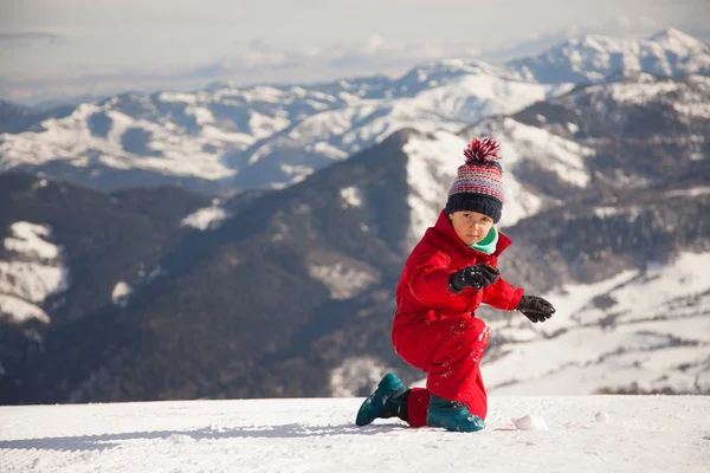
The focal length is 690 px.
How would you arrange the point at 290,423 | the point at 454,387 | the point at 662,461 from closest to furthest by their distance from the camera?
1. the point at 662,461
2. the point at 454,387
3. the point at 290,423

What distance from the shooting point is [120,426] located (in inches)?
436

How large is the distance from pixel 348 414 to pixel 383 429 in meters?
2.47

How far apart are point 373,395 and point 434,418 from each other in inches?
50.8

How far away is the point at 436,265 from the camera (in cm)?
841

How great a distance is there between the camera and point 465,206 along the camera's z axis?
352 inches

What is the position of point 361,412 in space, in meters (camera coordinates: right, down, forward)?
(0.09, 2.52, 9.88)

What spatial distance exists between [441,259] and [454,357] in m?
1.29

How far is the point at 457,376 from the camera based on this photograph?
8.82m

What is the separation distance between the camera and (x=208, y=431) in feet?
32.7

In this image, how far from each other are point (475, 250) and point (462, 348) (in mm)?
1269

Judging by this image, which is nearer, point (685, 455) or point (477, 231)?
point (685, 455)

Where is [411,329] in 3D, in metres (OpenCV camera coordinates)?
(0.74, 1.22, 9.04)

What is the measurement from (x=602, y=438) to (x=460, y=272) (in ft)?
7.88

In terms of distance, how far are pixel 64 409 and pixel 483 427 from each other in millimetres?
10451

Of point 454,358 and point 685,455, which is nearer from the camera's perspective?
point 685,455

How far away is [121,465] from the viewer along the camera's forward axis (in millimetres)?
7301

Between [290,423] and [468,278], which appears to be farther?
[290,423]

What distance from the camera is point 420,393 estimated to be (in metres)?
9.48

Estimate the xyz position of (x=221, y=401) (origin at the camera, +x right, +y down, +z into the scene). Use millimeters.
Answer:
(-3374, 4184, 17484)

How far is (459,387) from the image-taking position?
28.8 feet

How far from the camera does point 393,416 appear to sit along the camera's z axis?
31.9ft

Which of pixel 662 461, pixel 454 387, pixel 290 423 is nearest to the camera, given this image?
pixel 662 461
